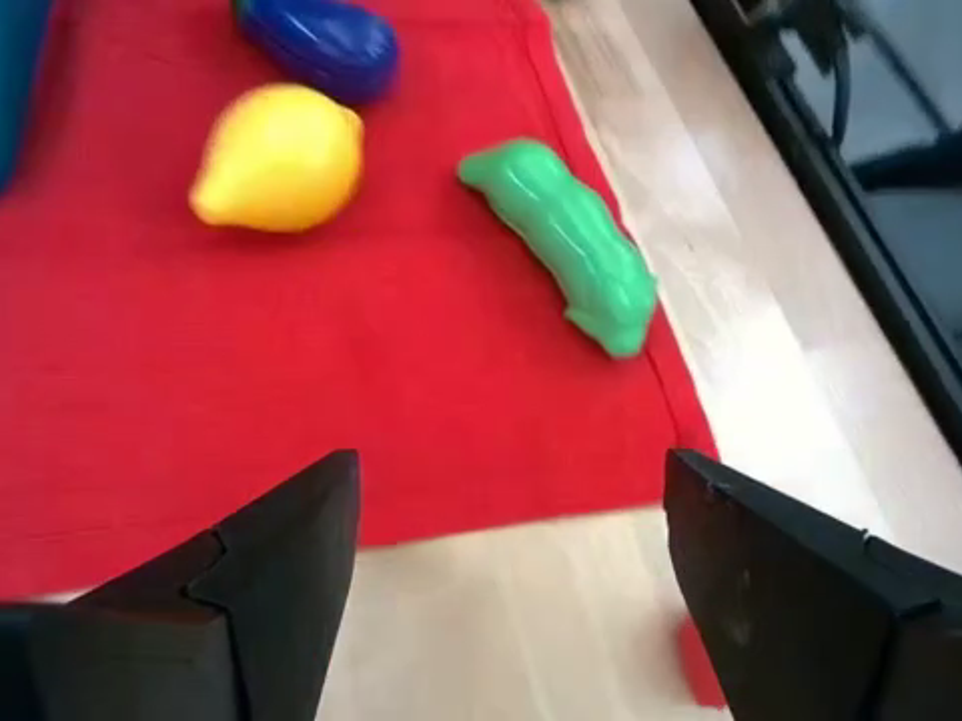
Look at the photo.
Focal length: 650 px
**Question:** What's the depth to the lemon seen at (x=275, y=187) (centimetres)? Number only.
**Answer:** 19.1

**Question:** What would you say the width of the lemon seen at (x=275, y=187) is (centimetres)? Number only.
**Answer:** 4.5

